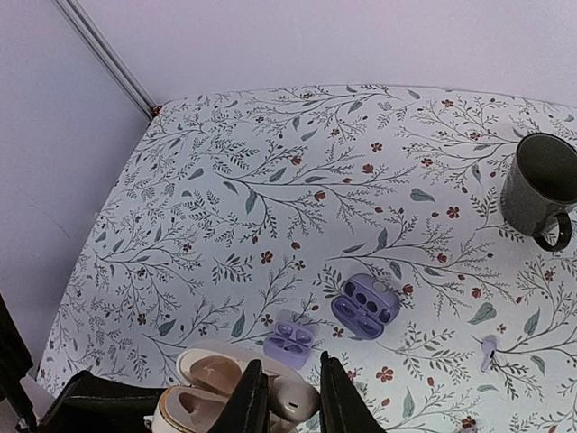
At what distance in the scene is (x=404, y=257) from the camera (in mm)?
327

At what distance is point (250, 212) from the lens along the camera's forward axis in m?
0.422

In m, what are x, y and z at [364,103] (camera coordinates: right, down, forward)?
(0.120, -0.178, 0.461)

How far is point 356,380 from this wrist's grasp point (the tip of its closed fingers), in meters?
0.228

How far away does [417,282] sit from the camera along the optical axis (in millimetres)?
308

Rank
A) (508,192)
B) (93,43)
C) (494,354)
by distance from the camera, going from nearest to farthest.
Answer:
(494,354), (508,192), (93,43)

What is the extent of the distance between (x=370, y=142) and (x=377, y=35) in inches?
6.64

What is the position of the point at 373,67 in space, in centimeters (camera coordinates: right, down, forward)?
(13.7, -24.0, 44.8)

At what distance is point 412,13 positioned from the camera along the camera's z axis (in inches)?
13.46

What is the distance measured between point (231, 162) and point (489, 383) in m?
0.462

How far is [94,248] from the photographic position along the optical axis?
1.626 ft

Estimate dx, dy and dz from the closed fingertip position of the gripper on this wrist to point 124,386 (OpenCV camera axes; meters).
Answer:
(-0.077, 0.026, 0.018)

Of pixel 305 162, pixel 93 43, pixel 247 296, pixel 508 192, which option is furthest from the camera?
pixel 93 43

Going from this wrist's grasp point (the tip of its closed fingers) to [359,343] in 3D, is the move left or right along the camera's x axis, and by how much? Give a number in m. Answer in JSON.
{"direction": "right", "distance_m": 0.071}

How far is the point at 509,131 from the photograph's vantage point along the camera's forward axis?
35.6cm

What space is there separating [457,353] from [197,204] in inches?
15.92

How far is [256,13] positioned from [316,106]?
18.7cm

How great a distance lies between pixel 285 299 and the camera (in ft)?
1.134

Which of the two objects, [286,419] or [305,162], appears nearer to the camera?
[286,419]

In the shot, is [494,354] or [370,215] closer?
[494,354]

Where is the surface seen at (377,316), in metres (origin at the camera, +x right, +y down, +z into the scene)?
(0.087, 0.101, 0.286)

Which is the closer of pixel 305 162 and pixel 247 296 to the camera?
pixel 247 296

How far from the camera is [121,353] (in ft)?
1.218

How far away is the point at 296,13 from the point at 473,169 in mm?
342

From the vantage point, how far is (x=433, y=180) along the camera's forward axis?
0.360 metres

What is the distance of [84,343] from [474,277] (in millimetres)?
570

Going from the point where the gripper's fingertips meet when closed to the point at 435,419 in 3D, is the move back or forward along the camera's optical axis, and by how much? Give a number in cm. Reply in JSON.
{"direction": "forward", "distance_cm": 13.8}
